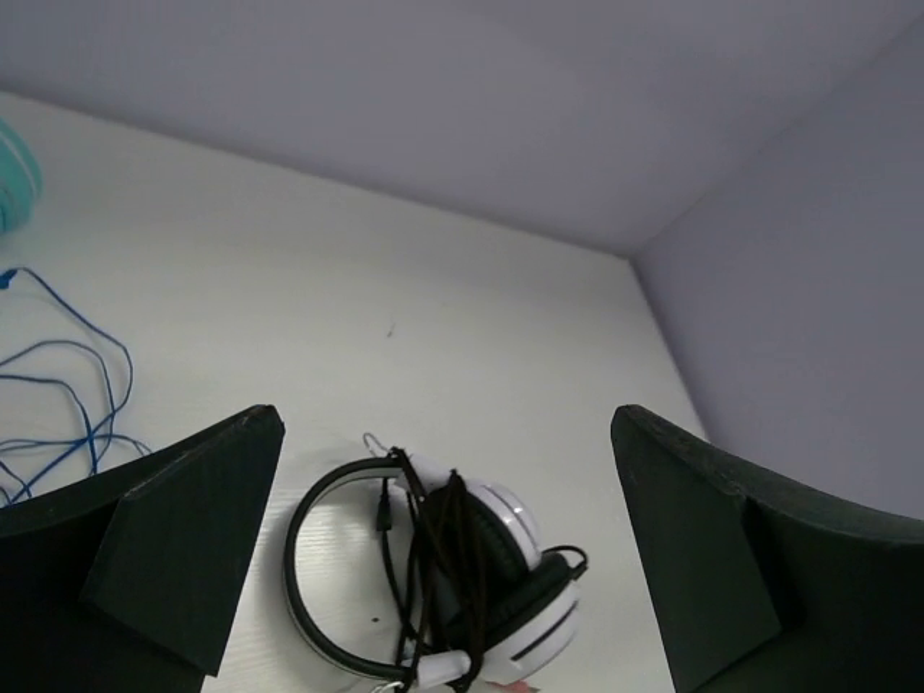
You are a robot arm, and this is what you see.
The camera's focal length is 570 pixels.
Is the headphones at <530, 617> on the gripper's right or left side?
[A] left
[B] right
[B]
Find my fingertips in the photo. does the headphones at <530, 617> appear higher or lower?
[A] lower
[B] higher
[A]
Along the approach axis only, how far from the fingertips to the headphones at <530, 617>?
14 millimeters
